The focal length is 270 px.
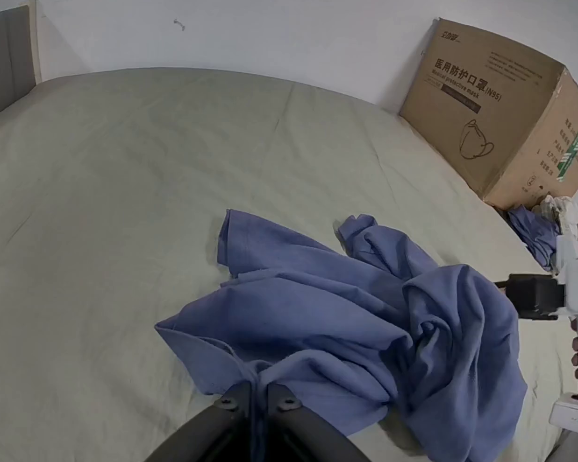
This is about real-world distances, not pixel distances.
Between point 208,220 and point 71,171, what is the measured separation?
0.227 meters

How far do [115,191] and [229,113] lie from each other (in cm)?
31.9

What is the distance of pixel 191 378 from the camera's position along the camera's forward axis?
0.512 ft

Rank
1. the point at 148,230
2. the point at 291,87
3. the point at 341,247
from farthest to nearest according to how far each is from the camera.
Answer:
the point at 291,87, the point at 341,247, the point at 148,230

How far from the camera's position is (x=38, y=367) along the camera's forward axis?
0.391 ft

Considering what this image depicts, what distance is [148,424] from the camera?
0.416ft

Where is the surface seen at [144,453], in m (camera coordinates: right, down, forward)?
(-0.091, 0.142, 0.111)

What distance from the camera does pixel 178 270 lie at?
223 mm

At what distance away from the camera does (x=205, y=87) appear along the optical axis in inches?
25.07

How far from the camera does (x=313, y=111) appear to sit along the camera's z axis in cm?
65.6

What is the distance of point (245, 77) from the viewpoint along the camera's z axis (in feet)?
2.654

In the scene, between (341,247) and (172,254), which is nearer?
(172,254)

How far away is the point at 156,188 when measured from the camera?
29.3 centimetres

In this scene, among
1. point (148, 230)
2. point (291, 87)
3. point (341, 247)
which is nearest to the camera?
point (148, 230)

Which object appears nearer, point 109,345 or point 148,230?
point 109,345

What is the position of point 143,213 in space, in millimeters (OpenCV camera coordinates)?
(-157, -23, 259)

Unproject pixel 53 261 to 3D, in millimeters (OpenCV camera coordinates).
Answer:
(-226, 20, 186)

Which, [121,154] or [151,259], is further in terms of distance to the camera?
[121,154]

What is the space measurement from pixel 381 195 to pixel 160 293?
359 mm

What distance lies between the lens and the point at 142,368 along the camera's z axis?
15.3 centimetres

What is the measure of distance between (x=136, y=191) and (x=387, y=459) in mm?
376

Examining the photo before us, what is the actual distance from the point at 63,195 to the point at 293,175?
31.4cm

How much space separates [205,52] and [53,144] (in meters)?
0.705
